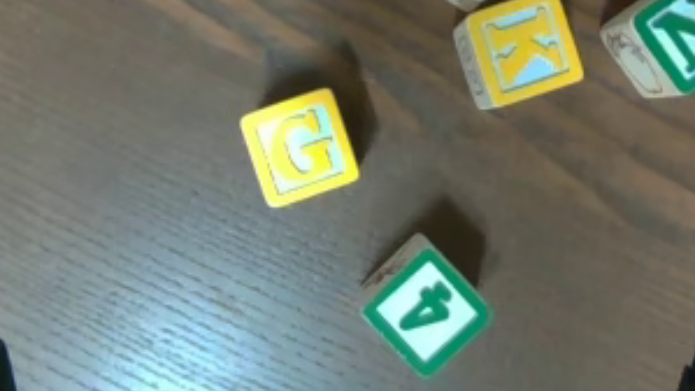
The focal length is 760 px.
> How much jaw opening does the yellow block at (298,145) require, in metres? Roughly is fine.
roughly 0.03 metres
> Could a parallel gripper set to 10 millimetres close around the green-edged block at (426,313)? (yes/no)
No.
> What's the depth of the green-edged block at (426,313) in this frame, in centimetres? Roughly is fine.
Estimated at 23 centimetres.
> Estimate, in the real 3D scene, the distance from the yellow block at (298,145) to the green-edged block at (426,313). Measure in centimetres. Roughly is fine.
Around 6 centimetres.
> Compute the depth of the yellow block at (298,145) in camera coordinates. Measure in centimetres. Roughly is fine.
It's roughly 23 centimetres from the lens.
